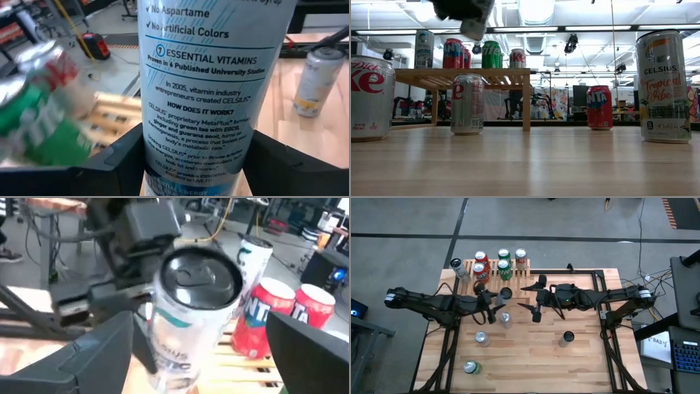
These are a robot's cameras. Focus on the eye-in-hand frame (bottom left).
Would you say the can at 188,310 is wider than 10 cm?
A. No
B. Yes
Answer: A
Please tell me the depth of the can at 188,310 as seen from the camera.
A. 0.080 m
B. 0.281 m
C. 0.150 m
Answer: C
